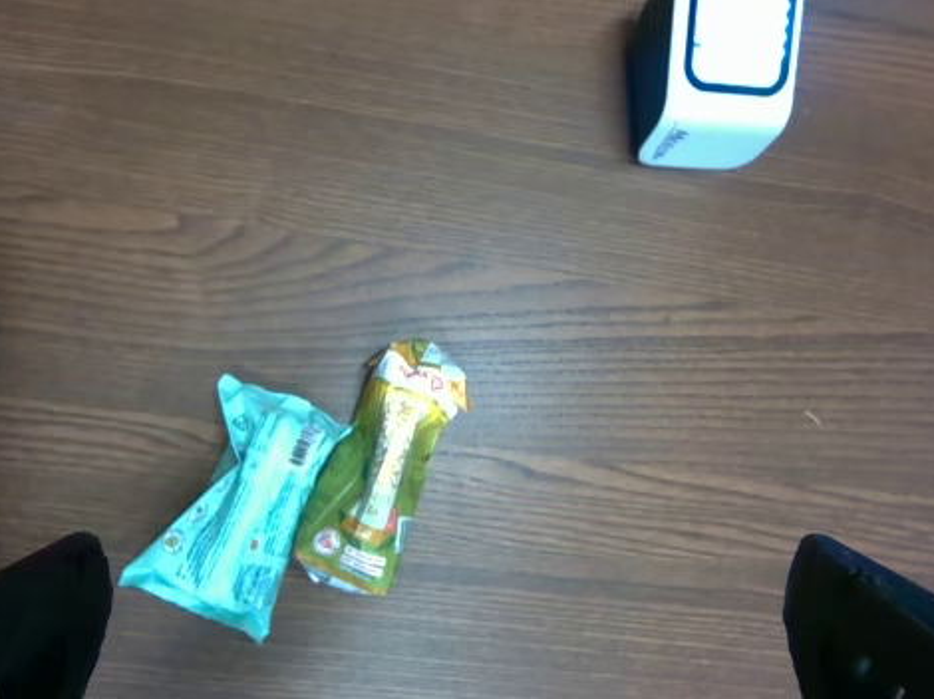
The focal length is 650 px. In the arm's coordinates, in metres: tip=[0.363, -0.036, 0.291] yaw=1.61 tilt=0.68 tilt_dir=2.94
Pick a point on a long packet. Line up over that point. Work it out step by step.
Long packet: pixel (362, 507)
Where the gripper would land: (343, 500)
Error right in the picture ≈ 0.010 m
Error up in the picture ≈ -0.003 m
Picture right, in the arm's axes = (cos(yaw), sin(yaw)) = (cos(1.61), sin(1.61)) = (-0.039, 0.999)
Picture up, in the arm's axes = (-sin(yaw), cos(yaw)) = (-0.999, -0.039)
Move = error right × picture right + error up × picture up = 0.010 × (-0.039, 0.999) + (-0.003) × (-0.999, -0.039) = (0.003, 0.010) m
Goal = tip + move = (0.363, -0.036) + (0.003, 0.010) = (0.366, -0.026) m
Distance to move = √(0.003² + 0.010²) = 0.010 m
Lined up before the move (within 0.02 m)? 0.010 < 0.02, so yes
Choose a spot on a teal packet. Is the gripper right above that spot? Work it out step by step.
Teal packet: pixel (211, 566)
Where the gripper would land: (343, 500)
Error right in the picture ≈ -0.067 m
Error up in the picture ≈ -0.033 m
Picture right, in the arm's axes = (cos(yaw), sin(yaw)) = (cos(1.61), sin(1.61)) = (-0.039, 0.999)
Picture up, in the arm's axes = (-sin(yaw), cos(yaw)) = (-0.999, -0.039)
Move = error right × picture right + error up × picture up = -0.067 × (-0.039, 0.999) + (-0.033) × (-0.999, -0.039) = (0.036, -0.066) m
Goal = tip + move = (0.363, -0.036) + (0.036, -0.066) = (0.399, -0.102) m
Distance to move = √(0.036² + (-0.066)²) = 0.075 m
Lined up (within 0.02 m)? 0.075 ≥ 0.02, so no
